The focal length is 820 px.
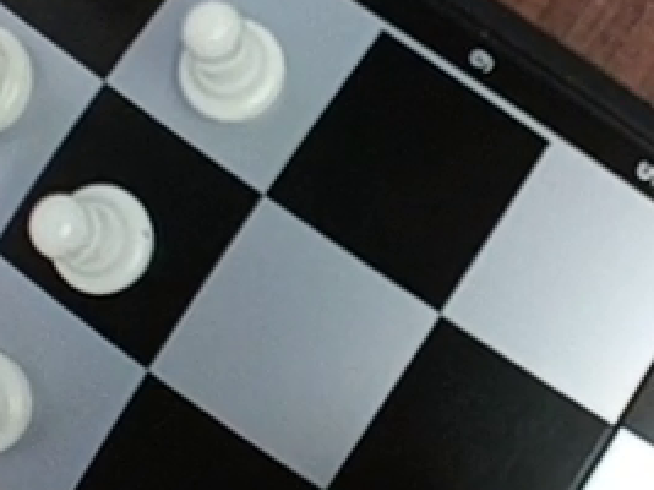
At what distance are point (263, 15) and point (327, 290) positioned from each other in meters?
0.044

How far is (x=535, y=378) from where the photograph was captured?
12.0cm

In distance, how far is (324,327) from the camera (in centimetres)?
12.2

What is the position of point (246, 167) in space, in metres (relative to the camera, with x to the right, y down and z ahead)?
(-0.012, -0.011, 0.124)

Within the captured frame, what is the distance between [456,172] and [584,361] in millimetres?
35

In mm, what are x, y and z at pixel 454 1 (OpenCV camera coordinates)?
(20, -39, 125)

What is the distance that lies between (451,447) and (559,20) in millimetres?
77

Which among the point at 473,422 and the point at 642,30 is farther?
the point at 642,30

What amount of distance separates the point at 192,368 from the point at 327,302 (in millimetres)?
23

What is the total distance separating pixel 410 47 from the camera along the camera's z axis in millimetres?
125

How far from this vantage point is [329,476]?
120 millimetres

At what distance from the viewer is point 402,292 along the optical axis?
12.2cm

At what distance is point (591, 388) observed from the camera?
0.391 ft

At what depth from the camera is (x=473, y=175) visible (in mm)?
123

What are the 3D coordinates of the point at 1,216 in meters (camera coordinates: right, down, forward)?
(-0.052, -0.004, 0.125)

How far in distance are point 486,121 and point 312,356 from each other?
4.4cm

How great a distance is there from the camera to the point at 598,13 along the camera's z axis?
0.461 ft

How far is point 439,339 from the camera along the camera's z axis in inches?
4.75

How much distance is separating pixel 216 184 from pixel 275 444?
3.9 cm
